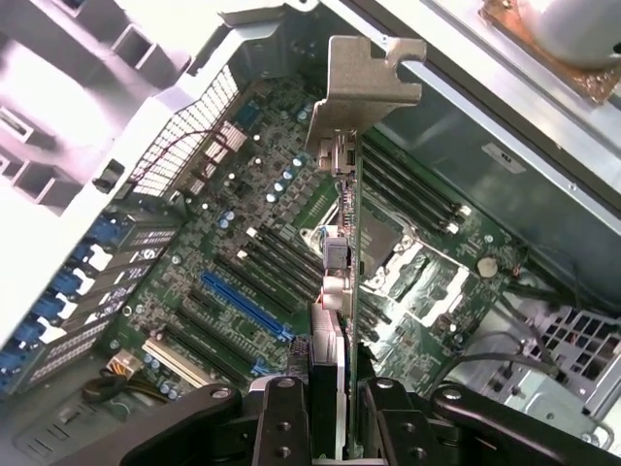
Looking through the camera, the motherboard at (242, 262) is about 0.361 m away.
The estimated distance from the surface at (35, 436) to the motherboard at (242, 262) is 0.195 m.
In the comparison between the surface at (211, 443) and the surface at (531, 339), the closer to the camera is the surface at (211, 443).
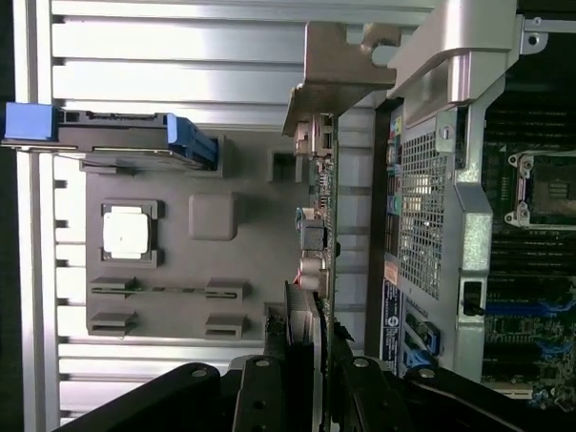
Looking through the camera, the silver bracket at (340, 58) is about 0.096 m away.
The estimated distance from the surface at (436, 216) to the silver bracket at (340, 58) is 0.177 m.
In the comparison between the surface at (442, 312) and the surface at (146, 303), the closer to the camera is the surface at (442, 312).
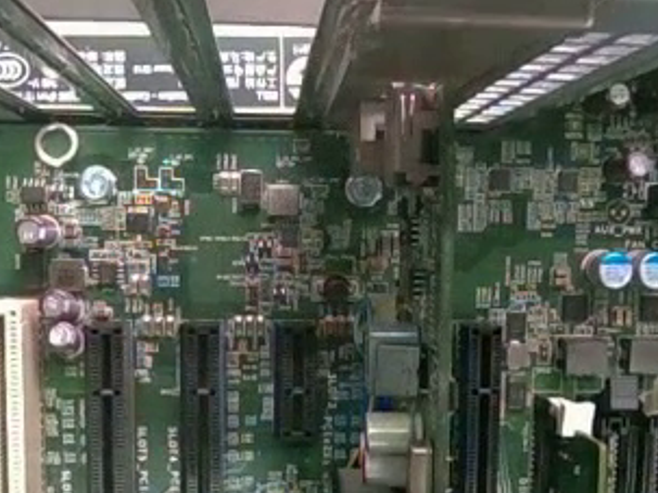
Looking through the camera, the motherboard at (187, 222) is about 0.190 m away.
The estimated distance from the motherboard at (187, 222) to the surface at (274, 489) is 0.063 m.
